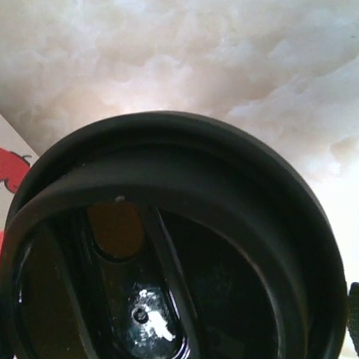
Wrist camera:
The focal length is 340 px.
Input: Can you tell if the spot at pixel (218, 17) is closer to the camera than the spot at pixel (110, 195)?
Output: no
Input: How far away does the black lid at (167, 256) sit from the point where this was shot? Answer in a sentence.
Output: The camera is 7.8 cm from the black lid at (167, 256).
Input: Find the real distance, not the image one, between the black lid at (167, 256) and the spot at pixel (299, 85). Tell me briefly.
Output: Close to 12.4 cm.
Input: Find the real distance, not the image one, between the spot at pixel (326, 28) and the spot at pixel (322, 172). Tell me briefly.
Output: Best guess: 6.9 cm.
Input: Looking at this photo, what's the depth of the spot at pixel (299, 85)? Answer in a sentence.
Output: That's 16.4 cm.
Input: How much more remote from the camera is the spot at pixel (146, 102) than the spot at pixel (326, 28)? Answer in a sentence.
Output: It's 3.2 cm farther away.
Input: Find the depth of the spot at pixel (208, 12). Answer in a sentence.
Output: The depth is 16.8 cm.
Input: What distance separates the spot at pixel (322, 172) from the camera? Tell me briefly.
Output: Around 17.0 cm.
